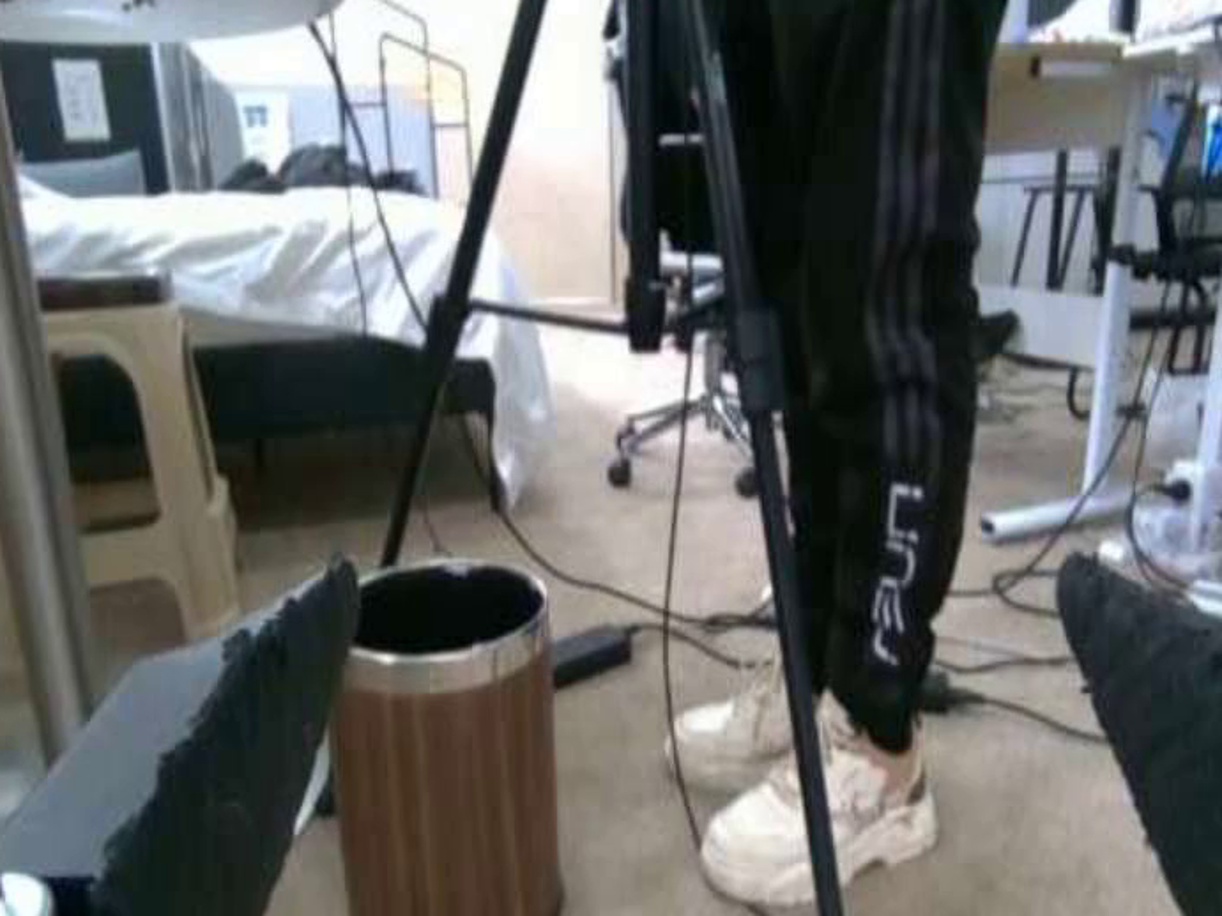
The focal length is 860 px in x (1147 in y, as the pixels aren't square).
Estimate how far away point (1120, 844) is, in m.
0.932
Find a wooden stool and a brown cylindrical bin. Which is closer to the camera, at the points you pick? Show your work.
Wooden stool: at (167, 526), depth ~ 147.5 cm
Brown cylindrical bin: at (444, 711), depth ~ 73.4 cm
Comparison: 73.4 < 147.5
Closer: brown cylindrical bin
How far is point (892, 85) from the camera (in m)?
0.701
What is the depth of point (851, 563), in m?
0.847
